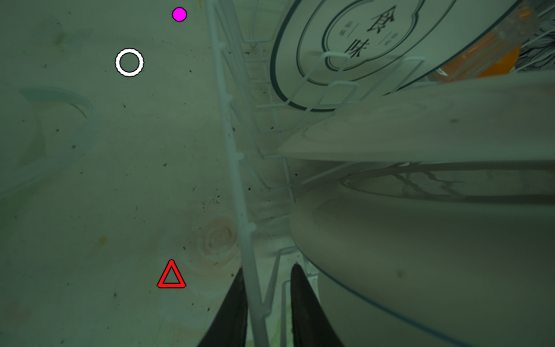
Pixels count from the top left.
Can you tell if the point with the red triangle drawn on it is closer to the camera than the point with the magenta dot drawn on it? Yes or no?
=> Yes.
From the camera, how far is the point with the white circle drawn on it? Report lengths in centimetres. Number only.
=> 19.8
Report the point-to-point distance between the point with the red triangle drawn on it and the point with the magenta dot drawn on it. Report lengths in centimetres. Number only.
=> 26.0
